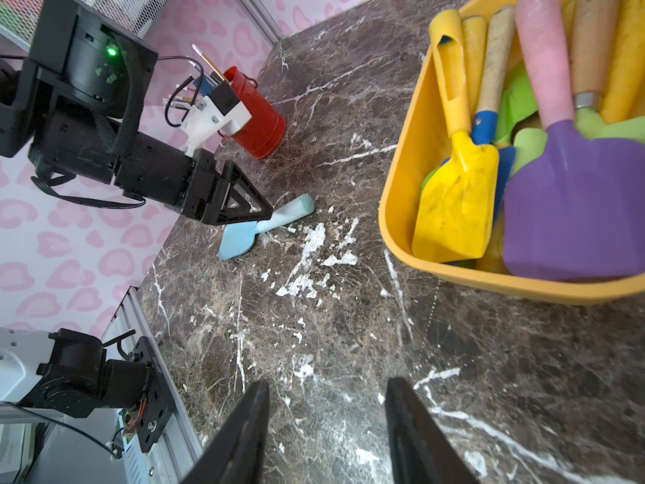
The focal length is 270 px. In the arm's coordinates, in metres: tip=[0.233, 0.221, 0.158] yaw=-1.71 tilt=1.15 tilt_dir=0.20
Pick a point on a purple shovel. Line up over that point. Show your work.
Purple shovel: at (589, 215)
Where the gripper would land: (443, 416)
Error right in the image ~ 0.114 m
Error up in the image ~ 0.090 m
Image right, in the arm's axes = (cos(yaw), sin(yaw)) = (cos(-1.71), sin(-1.71)) = (-0.139, -0.990)
Image up, in the arm's axes = (-sin(yaw), cos(yaw)) = (0.990, -0.139)
Move = error right * image right + error up * image up = 0.114 * (-0.139, -0.990) + 0.090 * (0.990, -0.139) = (0.073, -0.125) m
Goal = tip + move = (0.233, 0.221) + (0.073, -0.125) = (0.306, 0.096) m
Distance to move = sqrt(0.073**2 + (-0.125)**2) = 0.145 m
Lined up before moving (within 0.02 m)? 0.145 >= 0.02, so no
